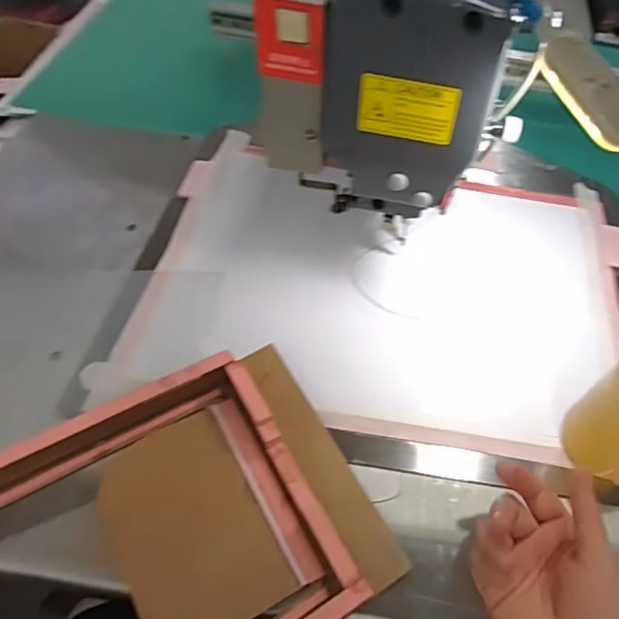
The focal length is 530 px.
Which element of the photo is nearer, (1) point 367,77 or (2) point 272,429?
(1) point 367,77

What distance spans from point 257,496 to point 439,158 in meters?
0.27

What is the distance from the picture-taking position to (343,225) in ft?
1.73

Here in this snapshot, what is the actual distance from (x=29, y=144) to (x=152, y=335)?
0.31m

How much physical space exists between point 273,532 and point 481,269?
31.6cm

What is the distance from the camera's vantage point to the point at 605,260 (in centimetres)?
51.1

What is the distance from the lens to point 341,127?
37.0cm

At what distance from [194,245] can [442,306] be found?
241mm

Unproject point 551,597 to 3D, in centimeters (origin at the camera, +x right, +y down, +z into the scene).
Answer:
(14.6, 17.4, 30.0)

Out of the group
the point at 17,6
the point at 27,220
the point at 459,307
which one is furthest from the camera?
the point at 17,6

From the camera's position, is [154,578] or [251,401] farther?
[251,401]

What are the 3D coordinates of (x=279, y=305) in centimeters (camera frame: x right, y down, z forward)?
(-2.4, -0.2, 49.0)

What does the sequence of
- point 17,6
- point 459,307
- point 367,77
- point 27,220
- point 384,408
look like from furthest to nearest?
point 17,6, point 27,220, point 459,307, point 384,408, point 367,77

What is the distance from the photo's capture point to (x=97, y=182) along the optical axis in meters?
0.59

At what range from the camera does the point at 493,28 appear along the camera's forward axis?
0.990 feet

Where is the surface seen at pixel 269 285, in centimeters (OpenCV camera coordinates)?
(-3.3, -2.1, 50.0)

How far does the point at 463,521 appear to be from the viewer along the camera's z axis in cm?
36.9

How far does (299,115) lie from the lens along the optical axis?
1.244 ft

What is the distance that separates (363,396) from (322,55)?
0.840 feet

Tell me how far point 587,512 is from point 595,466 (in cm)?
9.3

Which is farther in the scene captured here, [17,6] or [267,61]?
[17,6]

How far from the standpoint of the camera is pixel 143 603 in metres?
0.34

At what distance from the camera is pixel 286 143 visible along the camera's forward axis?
39.7 cm
